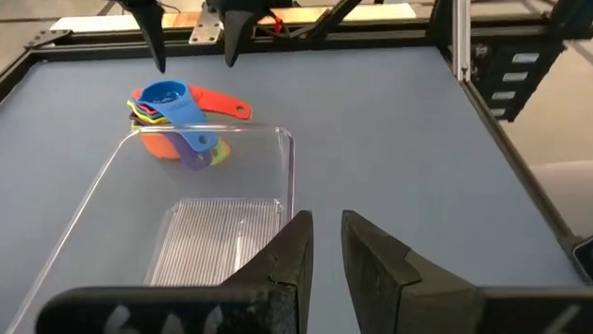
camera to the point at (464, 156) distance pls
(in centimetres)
about 37.4 centimetres

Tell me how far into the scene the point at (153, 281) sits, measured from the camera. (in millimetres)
about 283 millimetres

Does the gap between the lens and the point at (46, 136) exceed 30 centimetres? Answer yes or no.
yes

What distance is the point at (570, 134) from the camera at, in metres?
about 1.515 metres

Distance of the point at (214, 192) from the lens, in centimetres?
about 33.6 centimetres

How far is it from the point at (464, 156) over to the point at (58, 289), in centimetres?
about 41.4 centimetres

